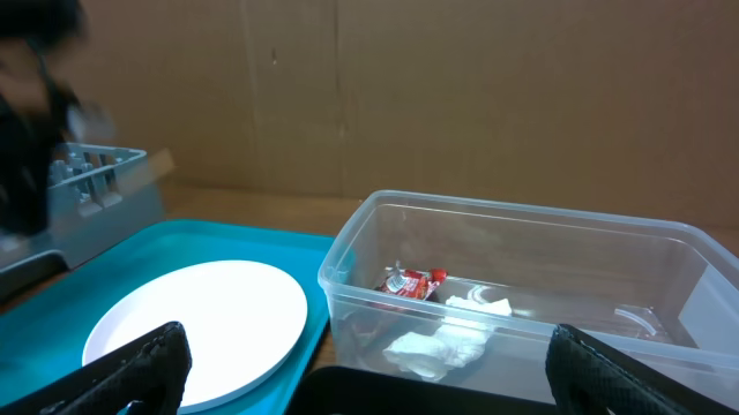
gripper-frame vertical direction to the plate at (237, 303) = down
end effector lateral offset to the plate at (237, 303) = 132 mm left
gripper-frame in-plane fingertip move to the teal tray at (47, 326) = 308 mm left and 183 mm down
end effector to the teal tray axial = 202 mm
